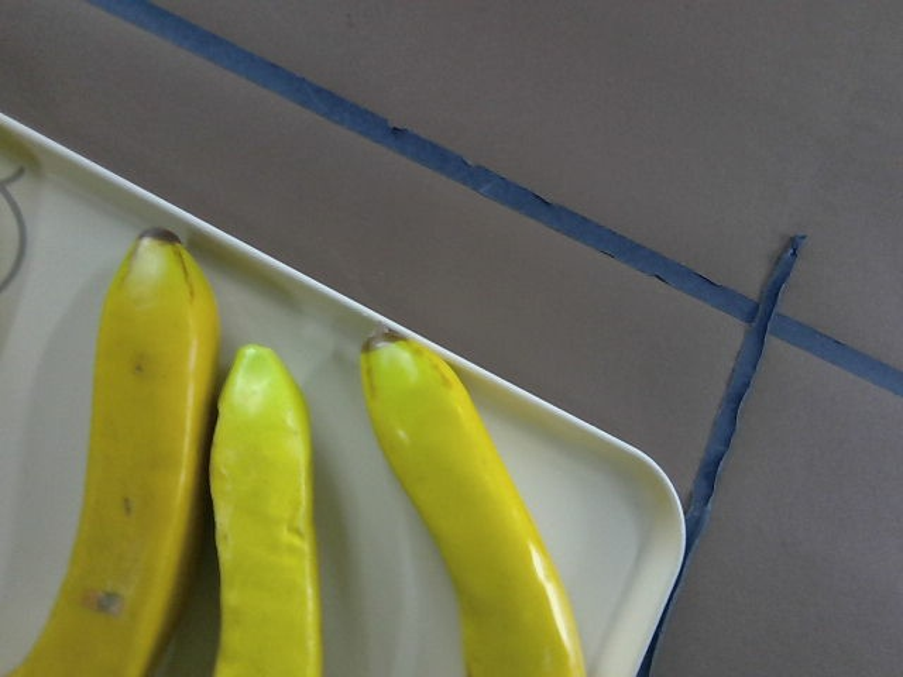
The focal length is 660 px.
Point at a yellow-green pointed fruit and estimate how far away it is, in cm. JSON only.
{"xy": [518, 628], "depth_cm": 19.4}
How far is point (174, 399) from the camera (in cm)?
18.9
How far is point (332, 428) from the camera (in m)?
0.232
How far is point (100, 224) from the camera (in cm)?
22.2
